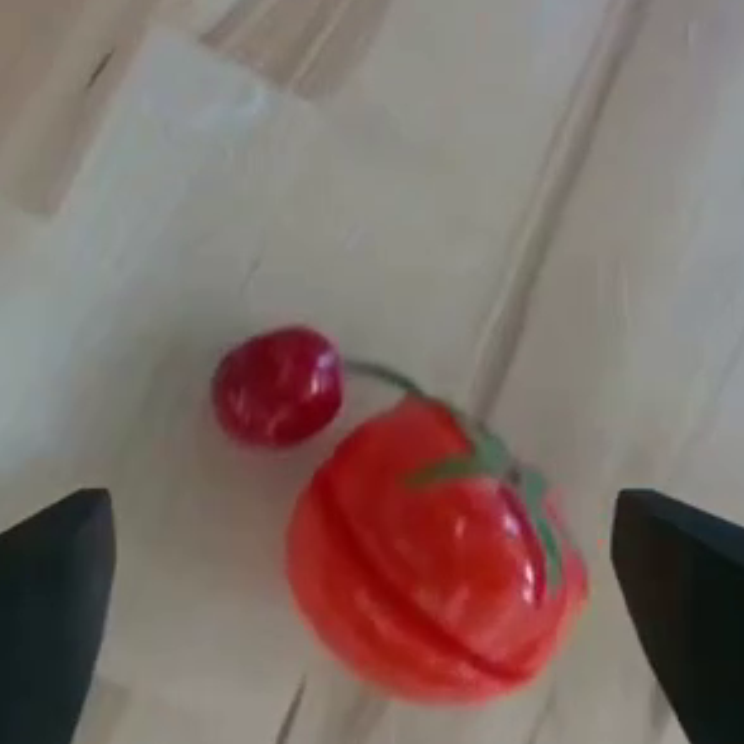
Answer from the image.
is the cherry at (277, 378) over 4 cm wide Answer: No
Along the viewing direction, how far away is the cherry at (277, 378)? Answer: About 16 cm
